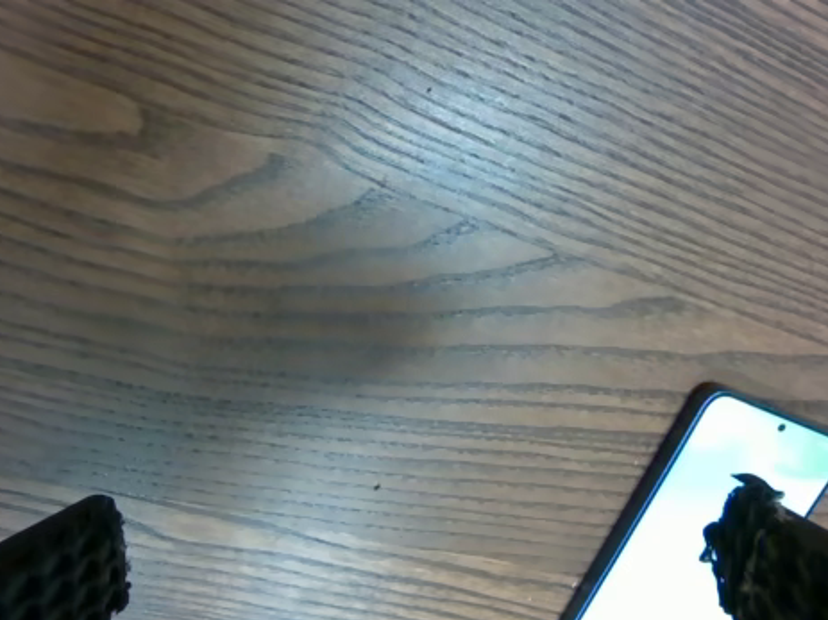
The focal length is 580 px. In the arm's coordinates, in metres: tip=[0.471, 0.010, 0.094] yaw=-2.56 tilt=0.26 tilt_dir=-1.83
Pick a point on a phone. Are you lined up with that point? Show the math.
Phone: pixel (646, 601)
Spot straight below the gripper: (344, 339)
Gap right in the picture ≈ 0.124 m
Gap up in the picture ≈ -0.120 m
Picture right, in the arm's axes = (cos(yaw), sin(yaw)) = (cos(-2.56), sin(-2.56)) = (-0.836, -0.549)
Picture up, in the arm's axes = (-sin(yaw), cos(yaw)) = (0.549, -0.836)
Move = gap right * picture right + gap up * picture up = 0.124 * (-0.836, -0.549) + (-0.120) * (0.549, -0.836) = (-0.170, 0.032) m
Target = tip + move = (0.471, 0.010) + (-0.170, 0.032) = (0.301, 0.042) m
Distance to move = sqrt((-0.170)^2 + 0.032^2) = 0.173 m
Lined up (within 0.02 m)? 0.173 >= 0.02, so no
